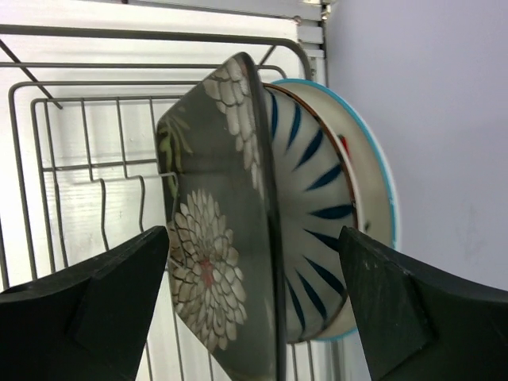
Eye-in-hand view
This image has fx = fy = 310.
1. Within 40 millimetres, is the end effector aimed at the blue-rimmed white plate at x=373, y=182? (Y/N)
N
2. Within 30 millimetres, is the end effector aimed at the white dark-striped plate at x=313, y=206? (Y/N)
N
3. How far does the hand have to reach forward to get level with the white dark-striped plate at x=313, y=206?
4.5 centimetres
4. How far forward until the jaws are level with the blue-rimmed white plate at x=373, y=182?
3.7 centimetres
